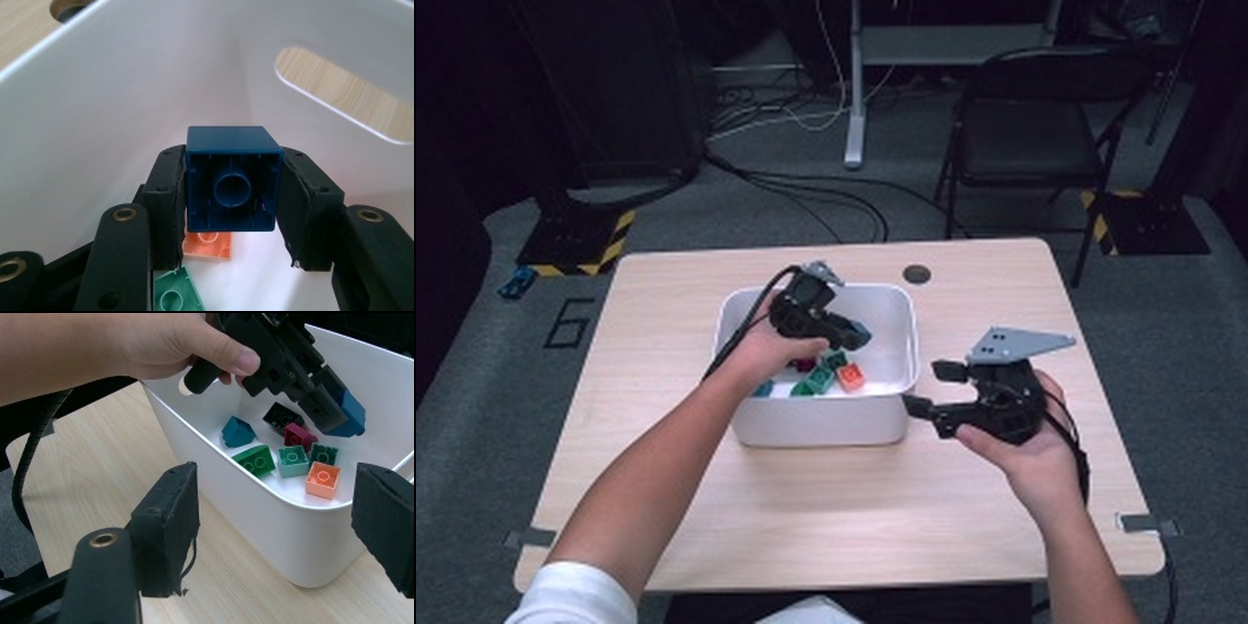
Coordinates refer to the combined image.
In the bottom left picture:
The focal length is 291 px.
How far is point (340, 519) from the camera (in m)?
0.166
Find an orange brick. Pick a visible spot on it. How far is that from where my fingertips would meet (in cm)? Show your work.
Where the fingertips would meet: at (273, 480), depth ≈ 11.2 cm
Orange brick: at (322, 481), depth ≈ 32.6 cm
Ahead = object depth − fingertip depth = 32.6 − 11.2 = 21.4 cm
Right of the fingertips ≈ 7.2 cm
Down from the fingertips ≈ 1.4 cm
Distance = √(ahead² + right² + down²) = √(21.4² + 7.2² + 1.4²) = 22.6 cm
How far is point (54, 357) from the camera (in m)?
0.234
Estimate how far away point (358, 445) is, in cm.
34.2
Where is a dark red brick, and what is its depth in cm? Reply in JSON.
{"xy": [300, 435], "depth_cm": 35.7}
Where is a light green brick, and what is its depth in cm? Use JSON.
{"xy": [291, 462], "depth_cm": 34.4}
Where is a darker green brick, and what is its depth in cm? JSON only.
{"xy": [255, 460], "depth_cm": 34.2}
